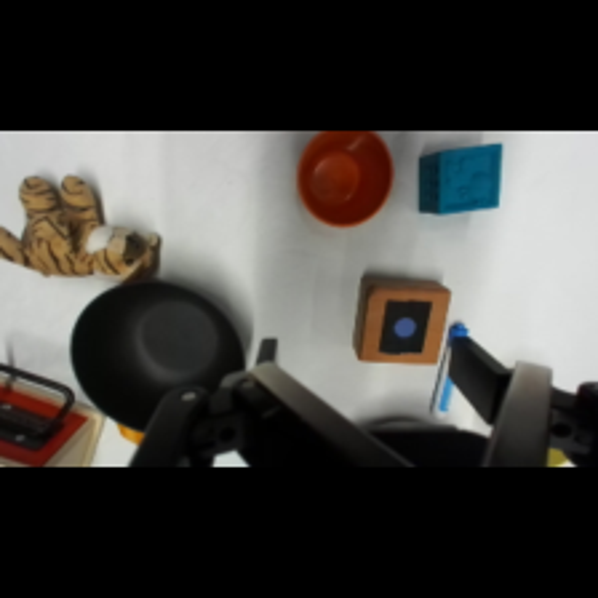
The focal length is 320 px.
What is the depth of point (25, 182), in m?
0.311
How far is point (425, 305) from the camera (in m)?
0.338
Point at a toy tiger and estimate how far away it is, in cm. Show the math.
Pixel: (73, 238)
Opposite edges: (78, 276), (83, 180)
Size in pixels = sqrt((83 - 78)^2 + (276 - 180)^2) = 96 px
Real size: about 9.6 cm
Distance = focal length * real size / size in pixels = 320 * 9.6 / 96 = 32.0 cm
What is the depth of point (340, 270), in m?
0.368
